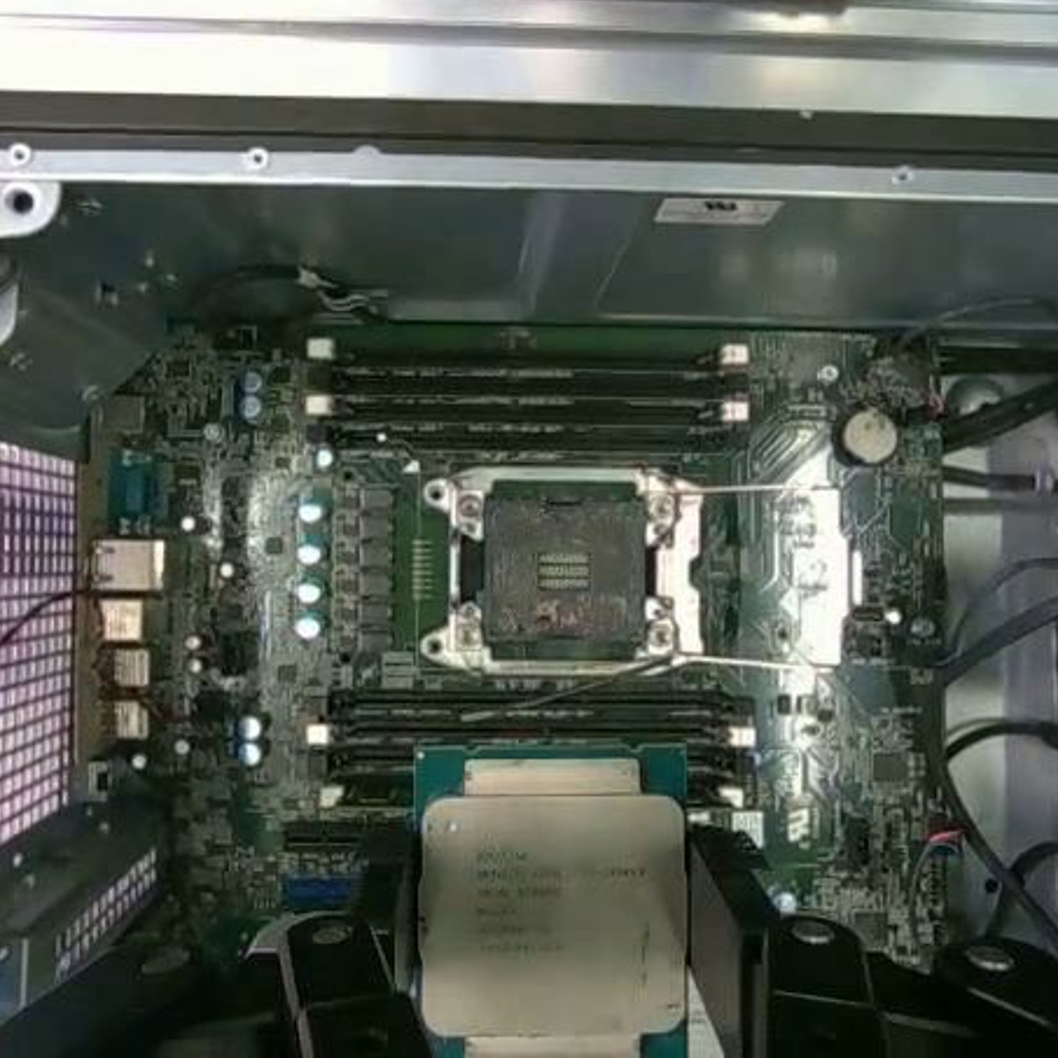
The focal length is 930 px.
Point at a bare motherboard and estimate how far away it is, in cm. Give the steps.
Position in the image: (430, 533)
Endpoints: (103, 639), (937, 639)
Size in the image = 937 - 103 = 834 px
Real size ≈ 30.0 cm
Distance = focal length × real size / size in the image = 930 × 30.0 / 834 = 33.5 cm
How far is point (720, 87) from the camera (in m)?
0.198
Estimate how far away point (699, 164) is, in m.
0.199
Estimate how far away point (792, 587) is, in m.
0.346
